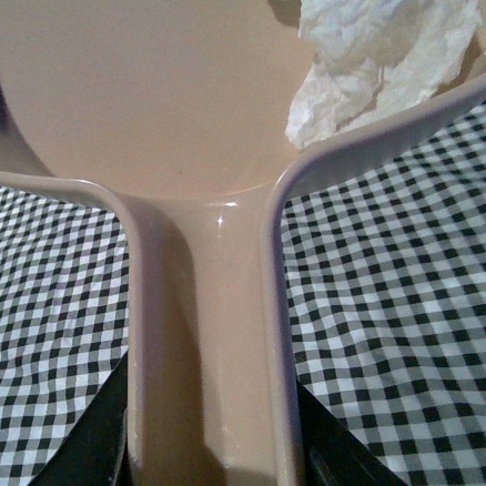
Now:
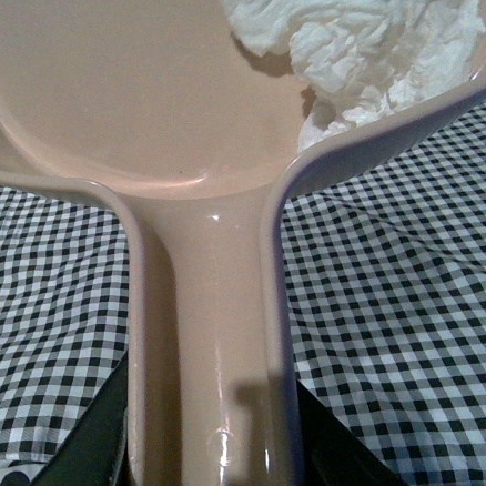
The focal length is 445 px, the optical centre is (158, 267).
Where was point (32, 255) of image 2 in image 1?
[92, 368]
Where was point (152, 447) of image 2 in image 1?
on the gripper
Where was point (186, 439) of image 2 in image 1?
moved
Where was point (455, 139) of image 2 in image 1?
out of view
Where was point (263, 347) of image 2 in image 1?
on the gripper
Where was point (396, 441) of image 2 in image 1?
out of view
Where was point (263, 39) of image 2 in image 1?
out of view
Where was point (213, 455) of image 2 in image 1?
moved
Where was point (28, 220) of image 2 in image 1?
[84, 303]
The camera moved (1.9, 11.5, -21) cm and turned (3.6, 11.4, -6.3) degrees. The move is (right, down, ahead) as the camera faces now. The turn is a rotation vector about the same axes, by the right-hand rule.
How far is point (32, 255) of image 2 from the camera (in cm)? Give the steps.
Match in image 1: (92, 368)
Lens distortion: small
Without the rotation = (92, 368) rotated by (-3.6, -11.4, 6.3) degrees = (-18, 391)
Parallax in y = 391 - 255 = 136 px
Pixels from centre = 391 - 267 = 124 px
Depth = (focal length · move down - pixels from centre · move ahead) / parallax = (445 · 11.5 - 124 · (-21)) / 136 = (5117.5 - (-2604)) / 136 = 7721.5 / 136 = 56.8 cm
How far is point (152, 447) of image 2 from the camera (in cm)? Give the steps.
Match in image 1: it moves with the camera, so can't triangulate
Estimated depth ≈ 7.5 cm
